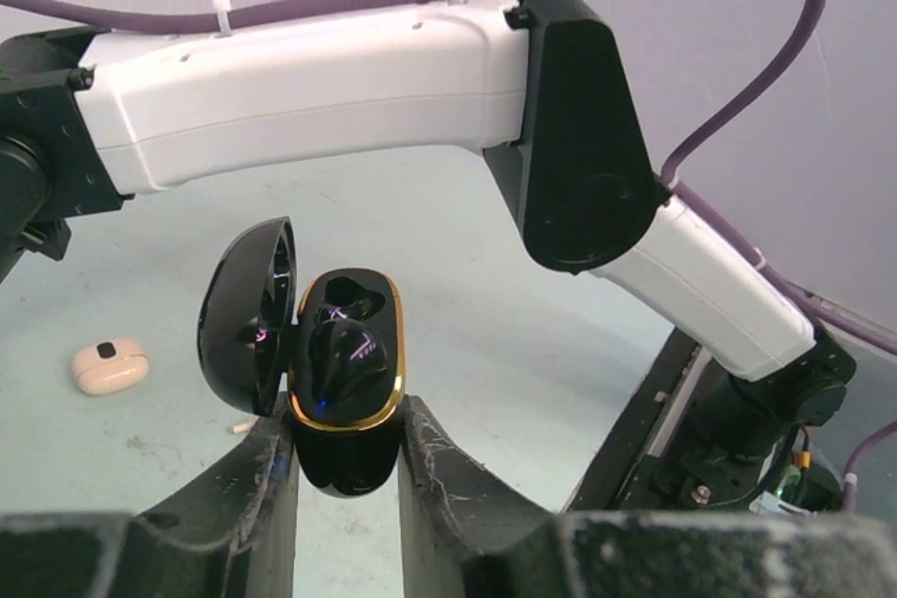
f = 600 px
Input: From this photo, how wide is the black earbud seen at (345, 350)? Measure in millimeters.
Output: 15 mm
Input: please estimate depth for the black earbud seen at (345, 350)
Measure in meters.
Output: 0.116 m
